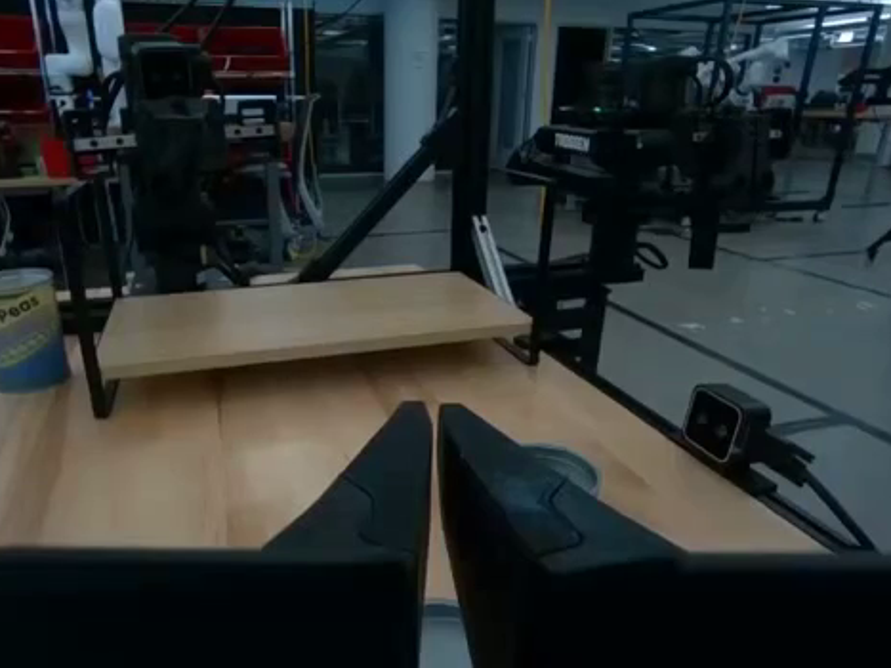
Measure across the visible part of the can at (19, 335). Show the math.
Real size ≈ 10.8 cm
Edges: (8, 271), (30, 389)
Size in pixels = sqrt((30 - 8)^2 + (389 - 271)^2) = 120 px
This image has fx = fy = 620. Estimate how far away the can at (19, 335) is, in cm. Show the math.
Depth = focal length * real size / size in pixels = 620 * 10.8 / 120 = 55.8 cm
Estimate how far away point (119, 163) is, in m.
0.546
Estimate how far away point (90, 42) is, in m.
2.315
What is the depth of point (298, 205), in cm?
342.5
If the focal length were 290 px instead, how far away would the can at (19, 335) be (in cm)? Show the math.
Depth = focal length * real size / size in pixels = 290 * 10.8 / 120 = 26.1 cm
